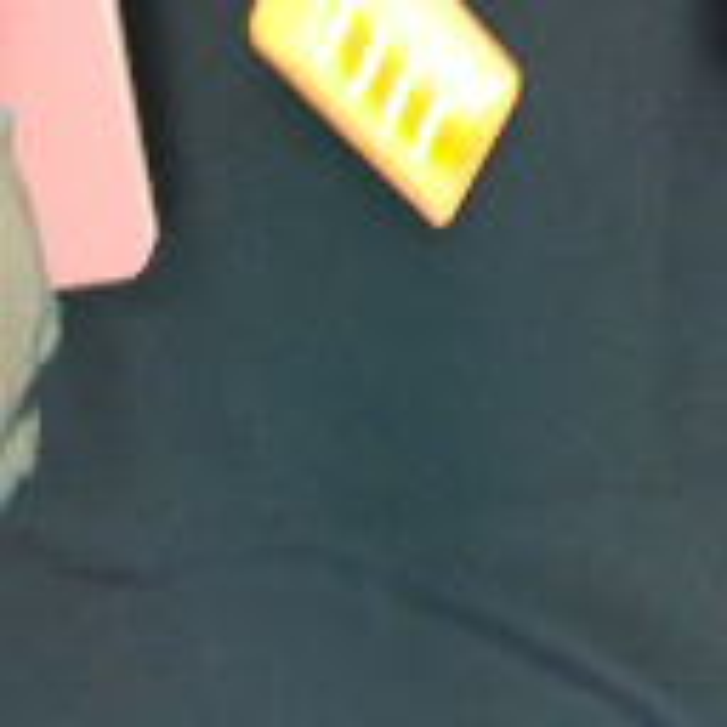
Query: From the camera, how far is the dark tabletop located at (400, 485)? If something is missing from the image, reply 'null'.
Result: The scene depth at the dark tabletop located at (400, 485) is 37.2 cm.
